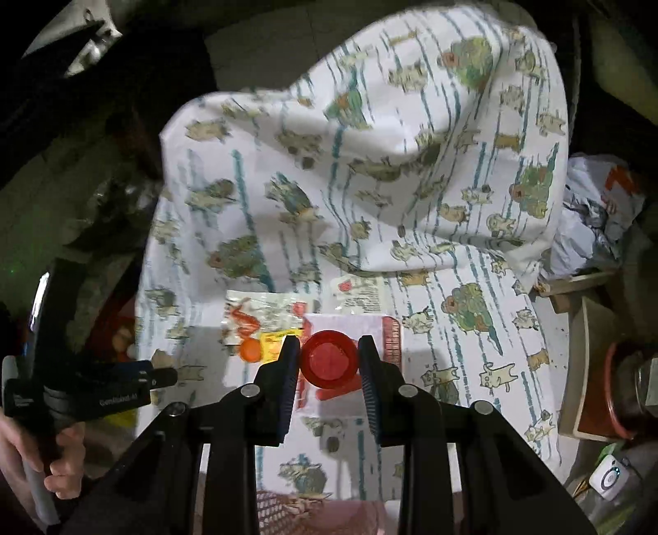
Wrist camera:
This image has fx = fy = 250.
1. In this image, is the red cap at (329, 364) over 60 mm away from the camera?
yes
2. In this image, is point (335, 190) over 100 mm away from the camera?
yes
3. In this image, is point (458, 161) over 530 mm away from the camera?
no
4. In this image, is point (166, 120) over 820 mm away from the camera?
no
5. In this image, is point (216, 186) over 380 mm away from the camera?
no
